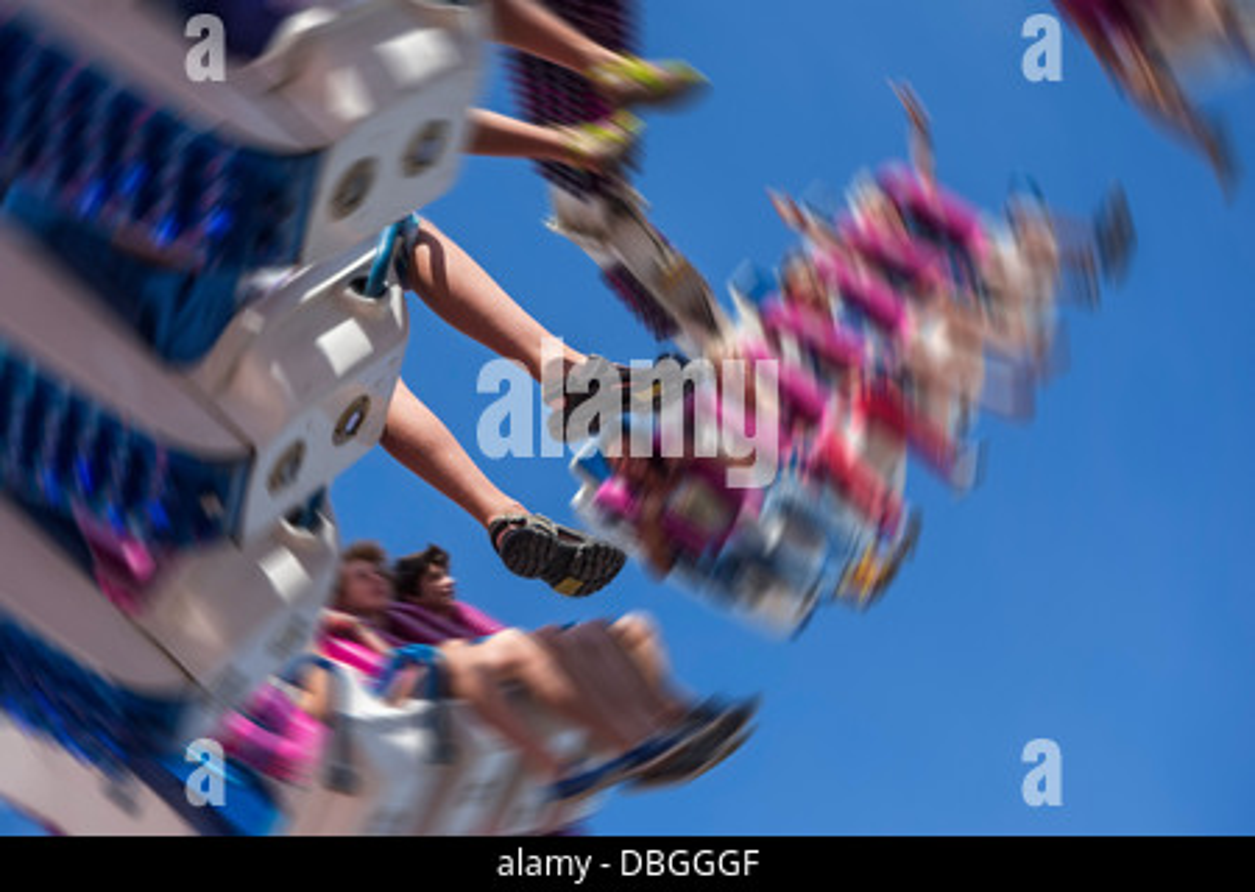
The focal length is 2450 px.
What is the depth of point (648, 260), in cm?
457.3
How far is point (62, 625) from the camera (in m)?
3.75
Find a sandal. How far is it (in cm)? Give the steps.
Pixel: (606, 402)
Edge pixels: (545, 402), (681, 377)
Size in pixels = √((681 − 545)² + (402 − 377)²) = 138 px
Physical size ≈ 25.0 cm
Distance from the camera = focal length × physical size / size in pixels = 2450 × 25.0 / 138 = 443.8 cm
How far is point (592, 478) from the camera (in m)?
4.34
